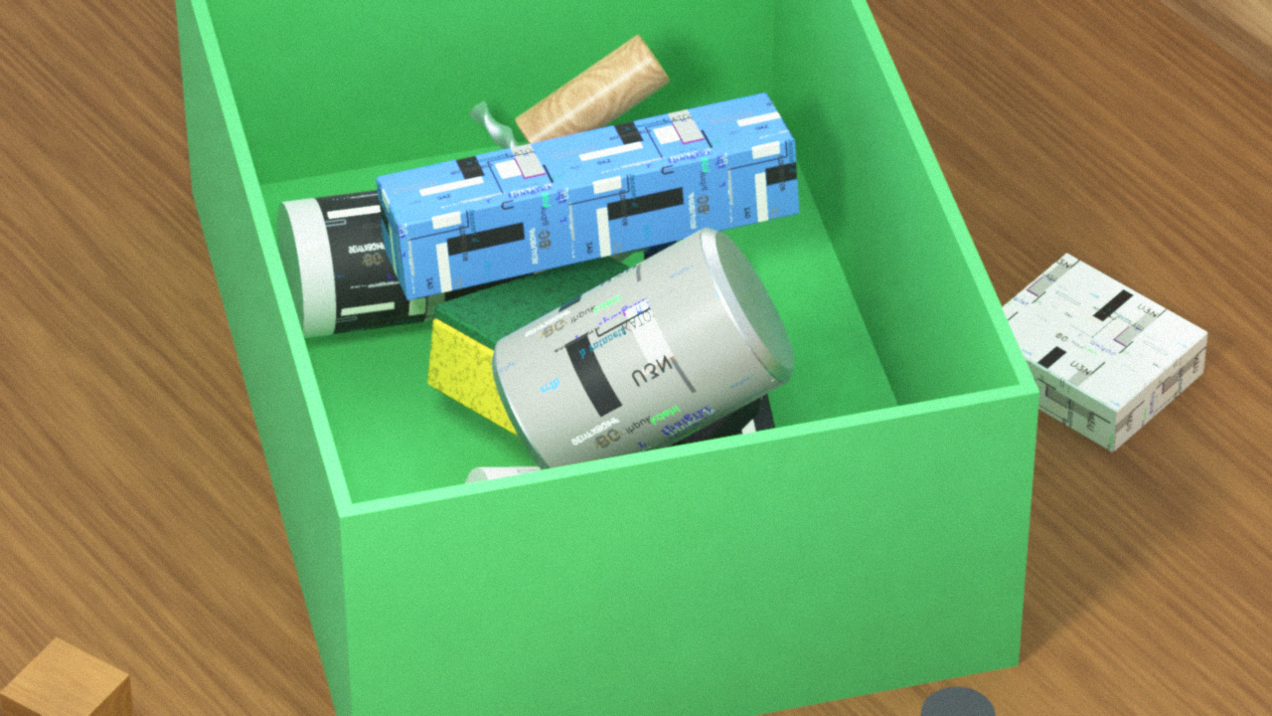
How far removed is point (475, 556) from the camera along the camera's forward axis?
2021 mm

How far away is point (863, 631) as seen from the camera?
2.114 m

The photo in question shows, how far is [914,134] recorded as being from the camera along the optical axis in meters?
2.156

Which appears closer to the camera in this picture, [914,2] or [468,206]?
[468,206]

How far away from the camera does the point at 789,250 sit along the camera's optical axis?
2.348 meters

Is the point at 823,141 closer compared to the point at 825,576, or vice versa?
the point at 825,576

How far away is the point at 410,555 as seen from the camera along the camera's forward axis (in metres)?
2.011

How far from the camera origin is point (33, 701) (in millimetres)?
2090

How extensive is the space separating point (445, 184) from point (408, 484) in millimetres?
146

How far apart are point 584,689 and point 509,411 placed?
0.140 meters

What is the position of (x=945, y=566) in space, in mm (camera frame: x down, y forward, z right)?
(90, 2098, 134)

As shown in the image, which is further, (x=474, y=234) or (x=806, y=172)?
(x=806, y=172)

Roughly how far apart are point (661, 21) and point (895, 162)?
224 millimetres

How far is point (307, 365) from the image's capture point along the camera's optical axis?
6.727 feet

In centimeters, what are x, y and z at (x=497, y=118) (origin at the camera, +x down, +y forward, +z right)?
(-11.8, 239.1, -6.8)

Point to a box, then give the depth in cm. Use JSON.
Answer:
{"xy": [587, 195], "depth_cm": 218.2}

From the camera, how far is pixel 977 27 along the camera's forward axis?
247.2cm

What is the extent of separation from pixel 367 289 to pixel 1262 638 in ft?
1.442
